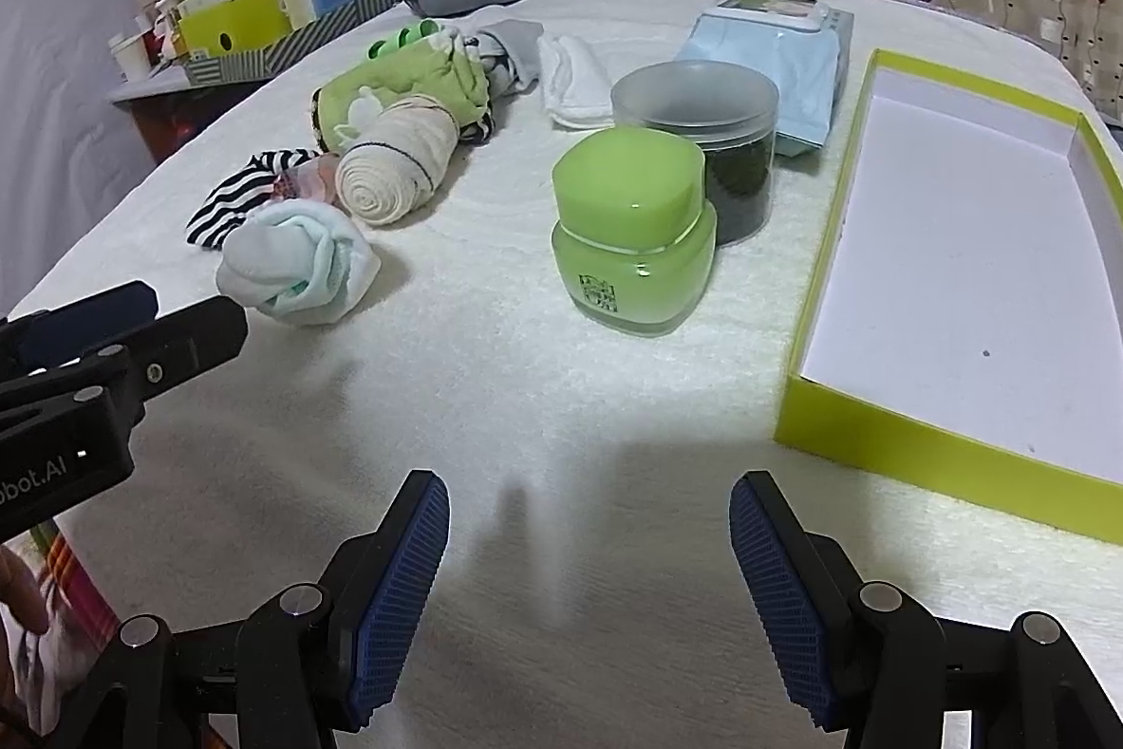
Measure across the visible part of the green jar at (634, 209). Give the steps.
True size ≈ 7.3 cm
Opposite edges: (634, 127), (634, 331)
Size in pixels = 331 - 127 = 204 px
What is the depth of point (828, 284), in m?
0.215
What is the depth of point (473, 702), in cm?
13.2
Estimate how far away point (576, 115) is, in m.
0.316
